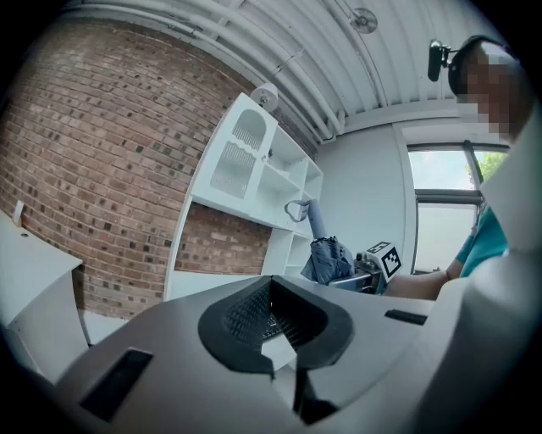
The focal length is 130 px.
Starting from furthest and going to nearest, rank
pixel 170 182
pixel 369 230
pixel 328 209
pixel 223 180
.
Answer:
pixel 328 209
pixel 369 230
pixel 170 182
pixel 223 180

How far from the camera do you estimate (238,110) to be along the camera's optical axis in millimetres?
559

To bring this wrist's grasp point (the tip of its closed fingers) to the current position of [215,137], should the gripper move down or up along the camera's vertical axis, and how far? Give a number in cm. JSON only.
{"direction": "up", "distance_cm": 40.8}

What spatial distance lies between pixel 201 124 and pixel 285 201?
862 millimetres

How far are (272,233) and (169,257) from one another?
76.2 centimetres

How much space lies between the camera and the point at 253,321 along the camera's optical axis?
0.073 metres

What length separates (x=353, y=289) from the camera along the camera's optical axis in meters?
0.207

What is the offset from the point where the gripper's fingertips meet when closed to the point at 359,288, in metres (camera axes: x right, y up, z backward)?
(0.176, -0.095, -0.095)

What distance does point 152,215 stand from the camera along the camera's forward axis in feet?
1.933

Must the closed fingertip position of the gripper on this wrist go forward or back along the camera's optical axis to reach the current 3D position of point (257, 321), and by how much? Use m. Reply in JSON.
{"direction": "back", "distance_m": 0.033}

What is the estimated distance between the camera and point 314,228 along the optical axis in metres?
0.278

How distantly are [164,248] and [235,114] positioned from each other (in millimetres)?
866

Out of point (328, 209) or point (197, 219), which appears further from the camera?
point (328, 209)

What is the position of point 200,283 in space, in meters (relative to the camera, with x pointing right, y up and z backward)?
(-0.429, -0.429, -0.692)

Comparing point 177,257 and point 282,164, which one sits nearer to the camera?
point 177,257

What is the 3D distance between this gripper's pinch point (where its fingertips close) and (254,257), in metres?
1.026

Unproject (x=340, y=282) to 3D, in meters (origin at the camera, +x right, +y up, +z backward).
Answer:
(0.141, -0.131, -0.212)

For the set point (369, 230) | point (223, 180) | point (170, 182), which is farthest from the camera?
point (369, 230)

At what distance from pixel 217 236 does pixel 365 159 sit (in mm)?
1686

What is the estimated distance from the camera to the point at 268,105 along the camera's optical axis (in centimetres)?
80.9

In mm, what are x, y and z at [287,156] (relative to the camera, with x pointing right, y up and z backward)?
(166, 520, -1057)

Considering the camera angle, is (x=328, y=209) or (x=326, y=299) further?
(x=328, y=209)

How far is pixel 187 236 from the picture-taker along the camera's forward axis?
2.387ft

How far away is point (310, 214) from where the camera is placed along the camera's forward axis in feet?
0.933

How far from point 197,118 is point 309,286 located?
1084 millimetres

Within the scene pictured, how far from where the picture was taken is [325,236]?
0.880 feet

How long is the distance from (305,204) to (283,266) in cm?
72.4
